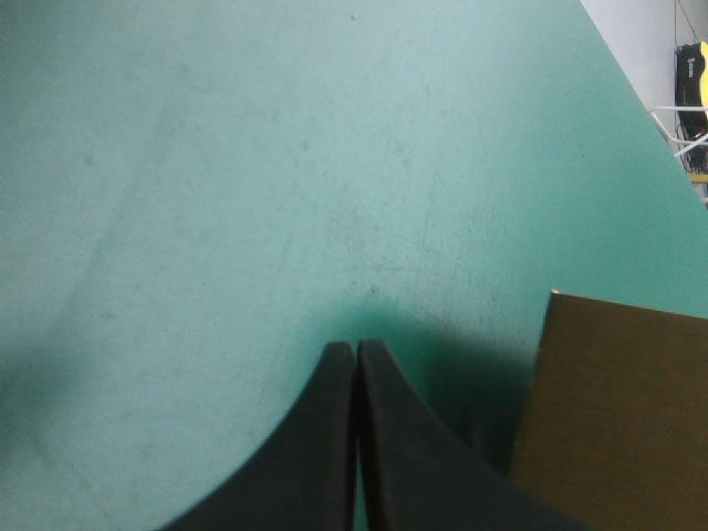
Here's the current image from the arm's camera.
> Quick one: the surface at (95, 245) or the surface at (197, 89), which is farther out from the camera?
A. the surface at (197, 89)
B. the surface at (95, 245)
A. the surface at (197, 89)
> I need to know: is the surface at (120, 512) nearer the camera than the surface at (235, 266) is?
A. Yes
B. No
A. Yes
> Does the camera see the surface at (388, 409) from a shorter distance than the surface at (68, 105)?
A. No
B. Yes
B. Yes
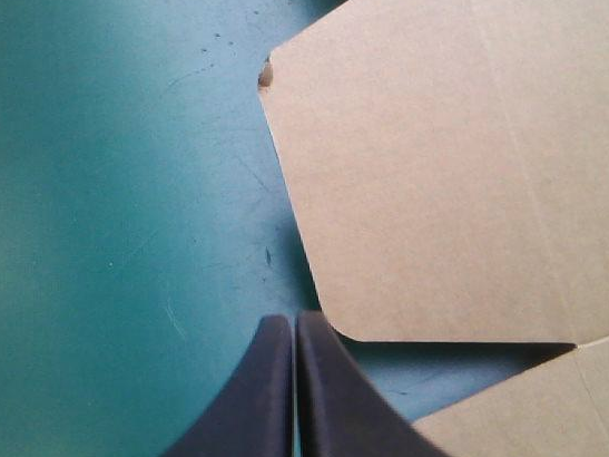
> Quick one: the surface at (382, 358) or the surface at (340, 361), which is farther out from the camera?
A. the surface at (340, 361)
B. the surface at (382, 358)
B. the surface at (382, 358)
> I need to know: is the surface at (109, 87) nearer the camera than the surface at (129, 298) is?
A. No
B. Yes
A. No
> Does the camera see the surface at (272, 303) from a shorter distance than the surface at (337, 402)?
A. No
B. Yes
A. No
